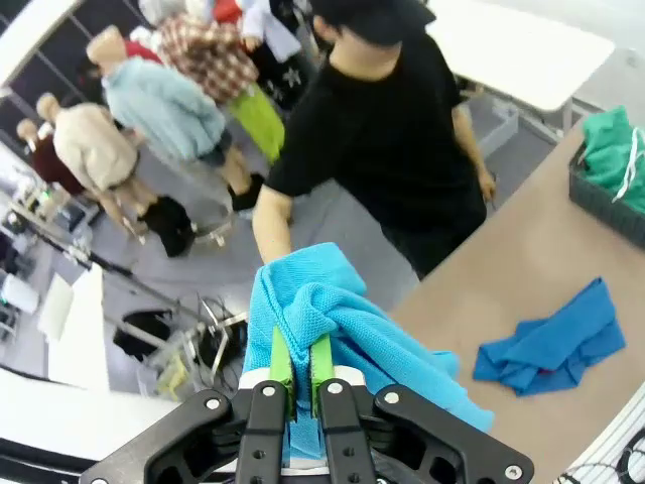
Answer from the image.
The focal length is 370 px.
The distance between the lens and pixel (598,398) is 22.3in.
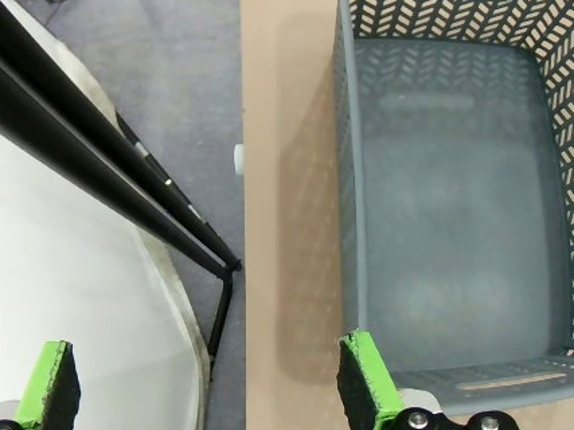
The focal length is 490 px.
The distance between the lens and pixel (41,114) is 8.9in.
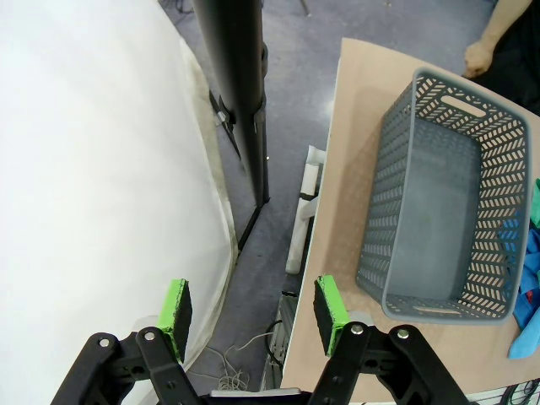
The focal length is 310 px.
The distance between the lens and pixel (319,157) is 51.8in.
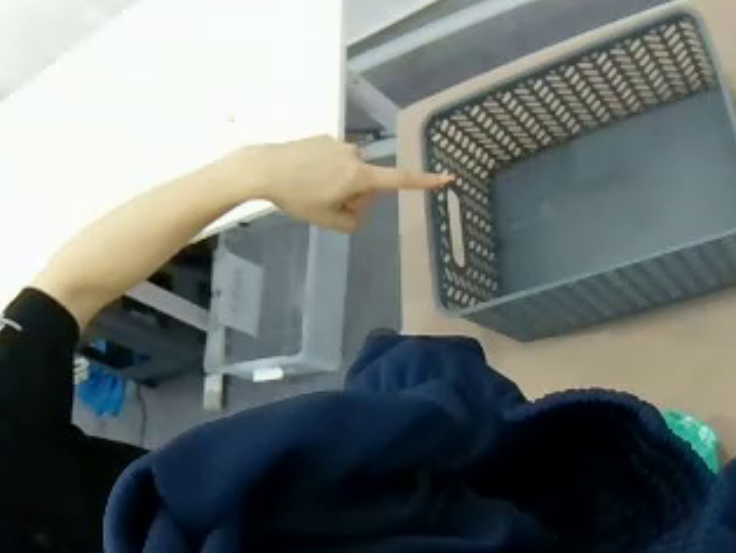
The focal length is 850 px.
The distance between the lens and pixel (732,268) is 27.1in.
